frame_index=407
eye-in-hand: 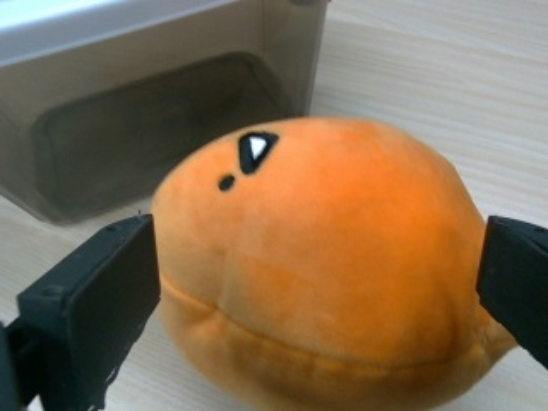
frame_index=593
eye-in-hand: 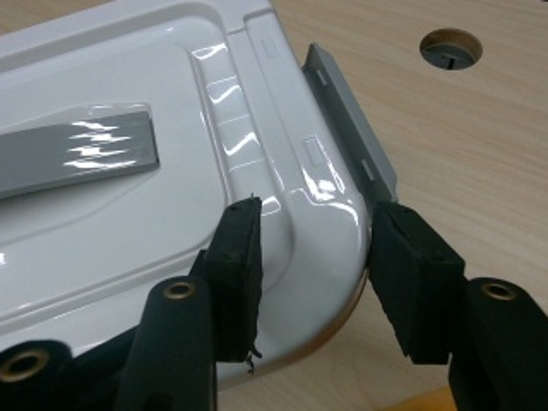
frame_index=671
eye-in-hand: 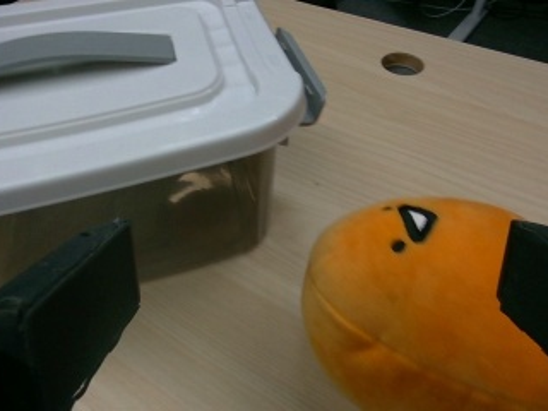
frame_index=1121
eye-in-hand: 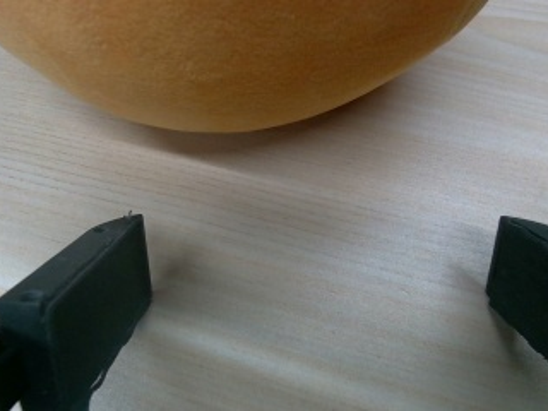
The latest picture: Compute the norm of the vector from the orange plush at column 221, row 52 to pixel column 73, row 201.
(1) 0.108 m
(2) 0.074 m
(2) 0.074 m
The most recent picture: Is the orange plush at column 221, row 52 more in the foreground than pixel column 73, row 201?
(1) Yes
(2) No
(1) Yes
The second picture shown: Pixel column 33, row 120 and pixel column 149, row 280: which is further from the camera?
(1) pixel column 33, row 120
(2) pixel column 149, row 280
(1) pixel column 33, row 120
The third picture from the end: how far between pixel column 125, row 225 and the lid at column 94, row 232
0.009 m
